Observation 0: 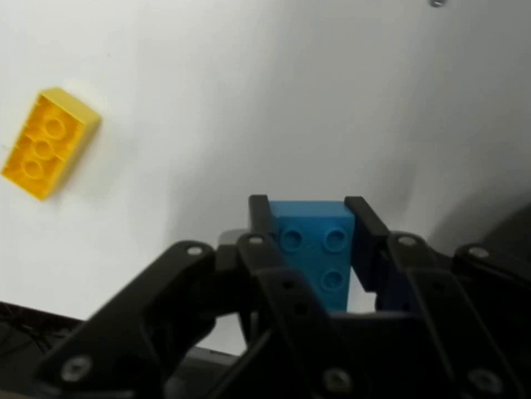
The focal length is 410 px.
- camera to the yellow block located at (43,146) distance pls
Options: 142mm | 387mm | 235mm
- 235mm
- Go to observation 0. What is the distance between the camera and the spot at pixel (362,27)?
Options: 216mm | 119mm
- 216mm
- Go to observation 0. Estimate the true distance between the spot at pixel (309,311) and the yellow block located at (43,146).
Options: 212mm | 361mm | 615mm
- 212mm
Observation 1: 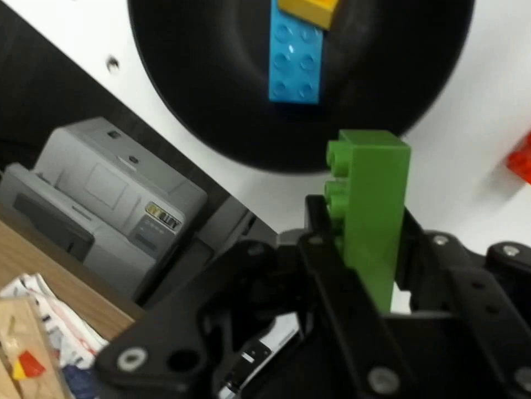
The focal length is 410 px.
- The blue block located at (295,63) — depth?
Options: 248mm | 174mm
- 248mm
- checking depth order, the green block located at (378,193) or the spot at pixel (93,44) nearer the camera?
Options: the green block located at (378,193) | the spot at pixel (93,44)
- the green block located at (378,193)
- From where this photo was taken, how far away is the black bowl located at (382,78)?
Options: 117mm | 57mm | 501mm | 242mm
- 242mm
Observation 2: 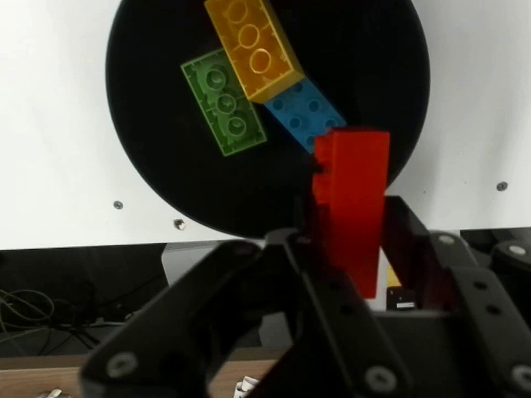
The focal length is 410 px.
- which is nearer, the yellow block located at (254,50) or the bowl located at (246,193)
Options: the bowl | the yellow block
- the yellow block
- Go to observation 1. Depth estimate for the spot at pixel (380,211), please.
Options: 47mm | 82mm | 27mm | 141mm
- 141mm
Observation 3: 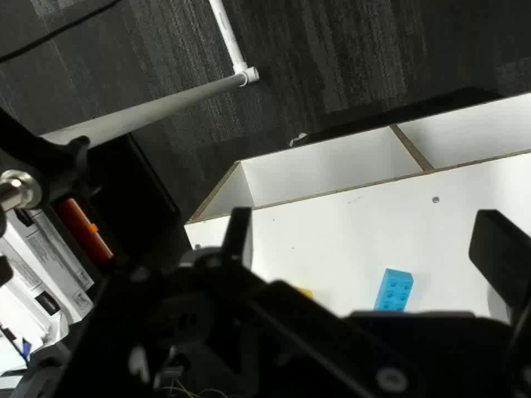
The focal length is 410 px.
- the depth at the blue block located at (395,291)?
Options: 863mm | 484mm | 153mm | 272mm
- 484mm
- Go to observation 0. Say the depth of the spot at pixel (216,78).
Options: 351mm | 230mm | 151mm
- 230mm
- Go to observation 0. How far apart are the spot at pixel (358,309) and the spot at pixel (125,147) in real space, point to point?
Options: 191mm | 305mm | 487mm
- 191mm
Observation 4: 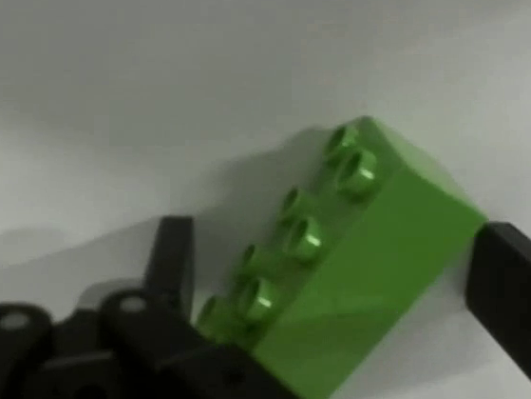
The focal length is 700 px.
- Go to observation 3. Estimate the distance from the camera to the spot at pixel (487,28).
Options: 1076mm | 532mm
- 1076mm
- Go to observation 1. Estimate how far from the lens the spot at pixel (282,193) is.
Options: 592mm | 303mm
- 303mm
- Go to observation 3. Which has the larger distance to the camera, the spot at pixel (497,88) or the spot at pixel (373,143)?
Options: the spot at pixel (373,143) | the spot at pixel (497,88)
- the spot at pixel (497,88)
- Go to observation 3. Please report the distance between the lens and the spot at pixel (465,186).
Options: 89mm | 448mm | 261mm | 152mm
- 448mm
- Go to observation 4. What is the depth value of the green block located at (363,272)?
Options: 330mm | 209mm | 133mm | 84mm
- 133mm
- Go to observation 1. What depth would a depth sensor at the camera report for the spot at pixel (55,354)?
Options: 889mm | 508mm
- 508mm
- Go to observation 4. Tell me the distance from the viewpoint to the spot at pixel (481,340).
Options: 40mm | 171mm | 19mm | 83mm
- 171mm
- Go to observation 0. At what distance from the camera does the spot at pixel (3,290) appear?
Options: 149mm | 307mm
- 307mm
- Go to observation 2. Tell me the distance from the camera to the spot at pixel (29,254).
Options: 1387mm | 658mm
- 1387mm
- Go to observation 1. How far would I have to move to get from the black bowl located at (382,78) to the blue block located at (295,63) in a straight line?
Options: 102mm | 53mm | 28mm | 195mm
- 53mm
